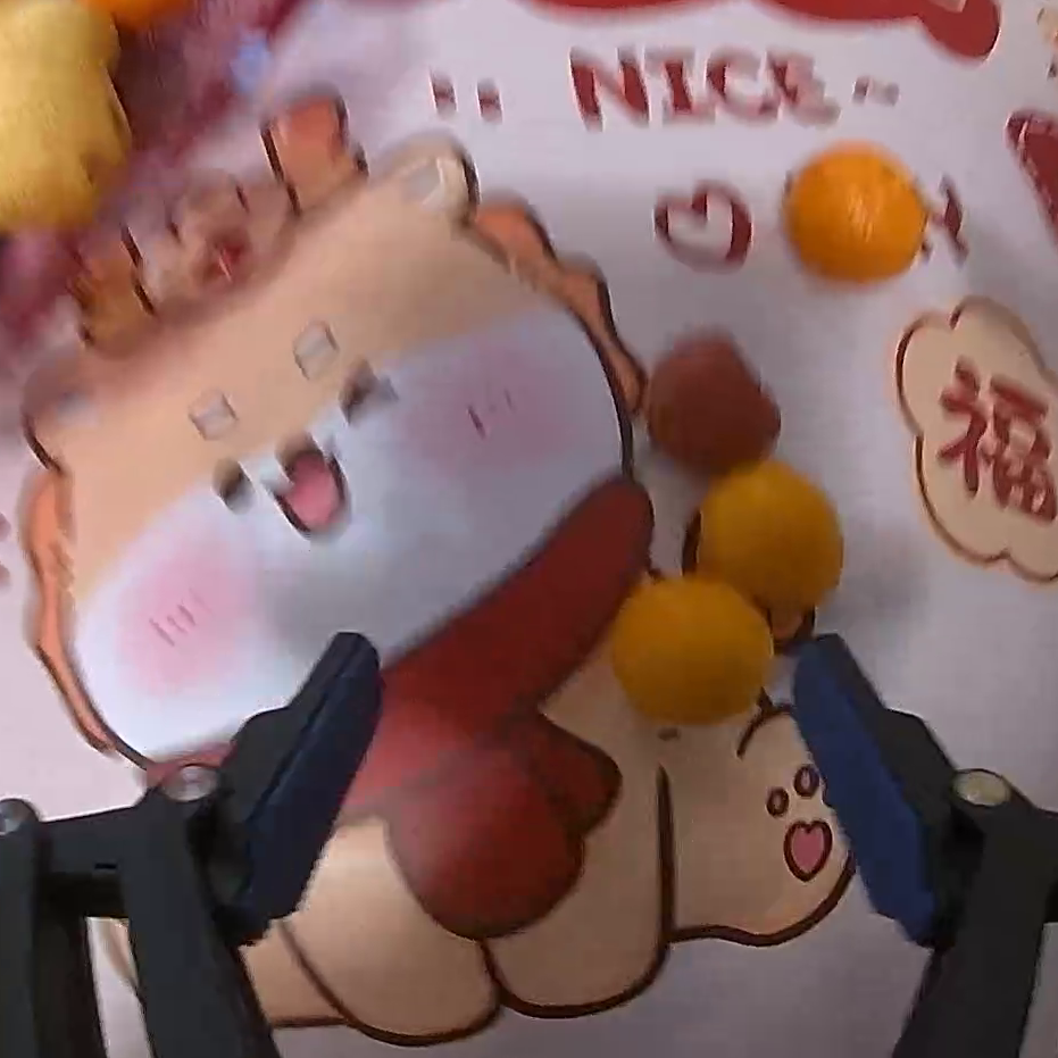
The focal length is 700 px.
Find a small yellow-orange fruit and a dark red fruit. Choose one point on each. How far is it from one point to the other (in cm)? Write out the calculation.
Small yellow-orange fruit: at (689, 649), depth ≈ 13.6 cm
Dark red fruit: at (711, 402), depth ≈ 15.3 cm
Offset in the image plane ≈ 5.1 cm
Depth offset = 15.3 − 13.6 = 1.7 cm
Distance = √(offset in the image plane² + depth offset²) = √(5.1² + 1.7²) = 5.4 cm
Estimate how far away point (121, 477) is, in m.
0.156
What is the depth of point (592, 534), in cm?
16.7
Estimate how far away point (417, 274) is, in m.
0.178
